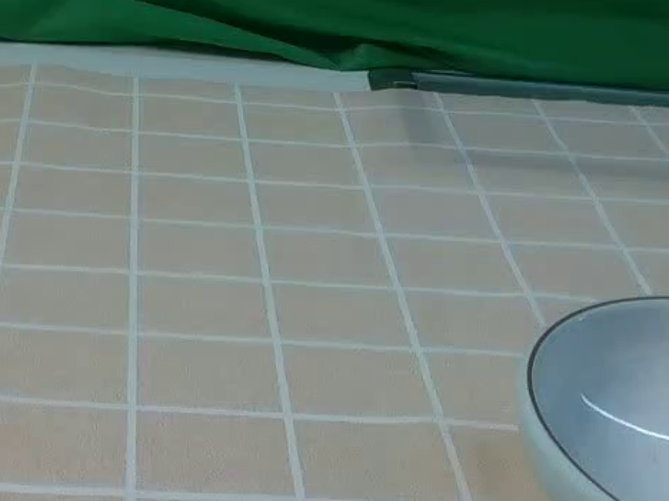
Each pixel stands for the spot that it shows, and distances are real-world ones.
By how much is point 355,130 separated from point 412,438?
21.9 cm

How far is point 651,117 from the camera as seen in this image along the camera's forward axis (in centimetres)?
63.4

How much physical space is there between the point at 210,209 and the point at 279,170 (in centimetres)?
4.8

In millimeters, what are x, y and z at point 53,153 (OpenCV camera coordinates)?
(-114, -40, 516)

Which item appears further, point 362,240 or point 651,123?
point 651,123

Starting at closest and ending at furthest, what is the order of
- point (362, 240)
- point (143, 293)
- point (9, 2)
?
point (143, 293) < point (362, 240) < point (9, 2)

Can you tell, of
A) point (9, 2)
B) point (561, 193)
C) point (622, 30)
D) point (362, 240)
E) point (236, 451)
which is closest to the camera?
point (236, 451)

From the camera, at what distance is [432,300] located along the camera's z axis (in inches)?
18.12

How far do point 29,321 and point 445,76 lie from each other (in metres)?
0.29

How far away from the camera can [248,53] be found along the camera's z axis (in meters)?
0.64

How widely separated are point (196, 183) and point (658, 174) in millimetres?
204

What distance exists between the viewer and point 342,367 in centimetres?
41.5

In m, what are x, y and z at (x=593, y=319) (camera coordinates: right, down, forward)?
(0.075, 0.020, 0.385)

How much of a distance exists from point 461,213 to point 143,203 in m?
0.13

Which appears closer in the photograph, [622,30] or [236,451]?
[236,451]

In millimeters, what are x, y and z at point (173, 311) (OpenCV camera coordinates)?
(-54, 21, 428)

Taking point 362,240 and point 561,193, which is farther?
point 561,193

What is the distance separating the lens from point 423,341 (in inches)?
17.15

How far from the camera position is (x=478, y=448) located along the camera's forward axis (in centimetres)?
38.8

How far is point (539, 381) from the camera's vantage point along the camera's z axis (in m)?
0.35

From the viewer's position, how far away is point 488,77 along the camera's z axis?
654 mm

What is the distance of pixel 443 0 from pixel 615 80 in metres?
0.10

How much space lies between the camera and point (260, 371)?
0.41m
